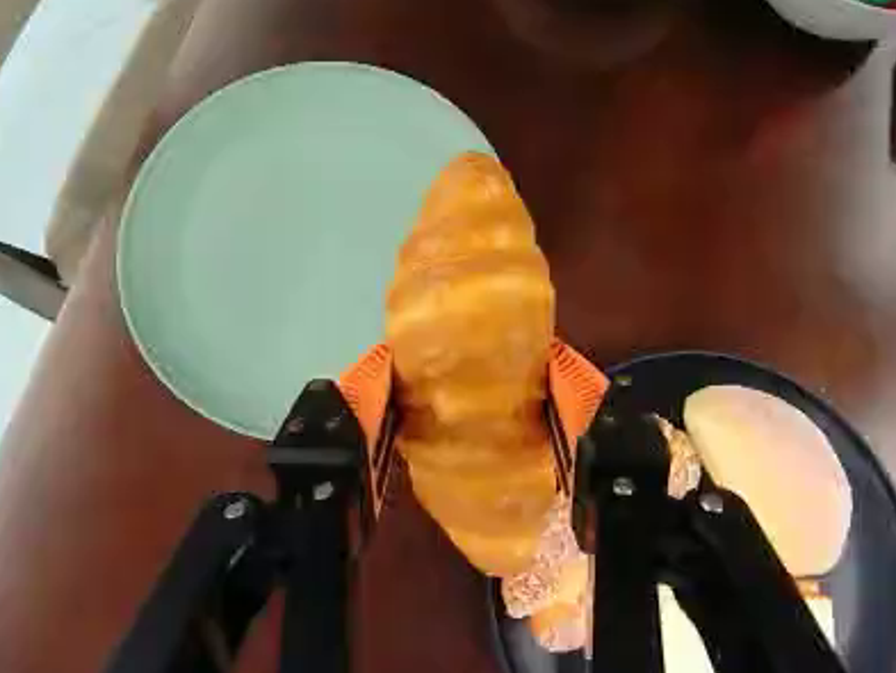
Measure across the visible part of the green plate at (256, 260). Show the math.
Real size ≈ 25.4 cm
Edges: (179, 395), (367, 67)
Size in the image = sqrt((367 - 179)^2 + (395 - 67)^2) = 378 px
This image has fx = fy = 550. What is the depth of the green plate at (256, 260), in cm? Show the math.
Depth = focal length * real size / size in the image = 550 * 25.4 / 378 = 37.0 cm
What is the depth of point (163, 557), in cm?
32.5
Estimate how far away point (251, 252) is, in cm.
36.6
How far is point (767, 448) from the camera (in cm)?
29.8
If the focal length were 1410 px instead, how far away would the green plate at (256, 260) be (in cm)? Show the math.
Depth = focal length * real size / size in the image = 1410 * 25.4 / 378 = 94.7 cm
